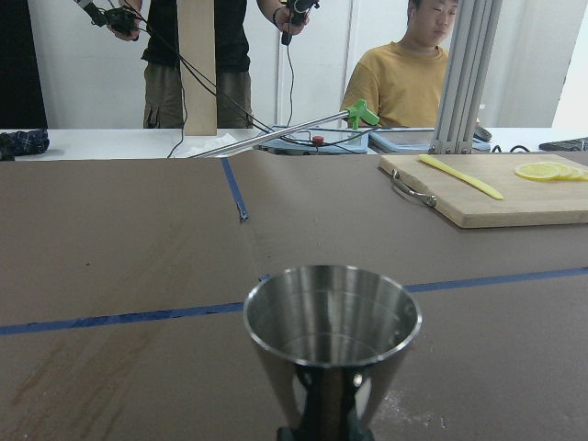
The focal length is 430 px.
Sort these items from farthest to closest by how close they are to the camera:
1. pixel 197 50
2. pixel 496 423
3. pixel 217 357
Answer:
pixel 197 50 → pixel 217 357 → pixel 496 423

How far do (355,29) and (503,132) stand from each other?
4.397ft

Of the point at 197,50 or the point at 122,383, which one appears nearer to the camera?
the point at 122,383

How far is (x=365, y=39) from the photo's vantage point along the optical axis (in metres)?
2.533

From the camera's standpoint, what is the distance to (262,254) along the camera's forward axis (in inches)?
15.61

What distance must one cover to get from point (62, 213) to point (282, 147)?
0.669 metres

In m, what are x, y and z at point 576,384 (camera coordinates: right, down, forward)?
(0.175, 0.100, 0.263)

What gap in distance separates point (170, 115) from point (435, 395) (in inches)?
57.78

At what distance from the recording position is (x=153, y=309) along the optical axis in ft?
1.025

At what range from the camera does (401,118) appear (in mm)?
1561

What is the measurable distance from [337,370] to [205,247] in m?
0.278

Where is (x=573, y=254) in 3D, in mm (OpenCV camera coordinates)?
(281, 31, 428)

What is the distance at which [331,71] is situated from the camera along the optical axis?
2.555 meters

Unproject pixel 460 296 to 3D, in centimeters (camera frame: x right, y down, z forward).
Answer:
(13.5, 6.0, 34.8)

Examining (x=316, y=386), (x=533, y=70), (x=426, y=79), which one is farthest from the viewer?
(x=533, y=70)

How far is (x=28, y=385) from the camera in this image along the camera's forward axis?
0.241 metres

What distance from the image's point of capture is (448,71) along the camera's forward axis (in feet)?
2.266

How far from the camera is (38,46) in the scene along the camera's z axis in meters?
2.076

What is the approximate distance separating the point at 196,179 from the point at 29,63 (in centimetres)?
194.2

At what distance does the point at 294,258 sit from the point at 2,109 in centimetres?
223.1

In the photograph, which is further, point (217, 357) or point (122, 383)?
point (217, 357)

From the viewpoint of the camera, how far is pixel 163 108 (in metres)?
1.522

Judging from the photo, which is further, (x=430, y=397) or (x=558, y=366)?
(x=558, y=366)
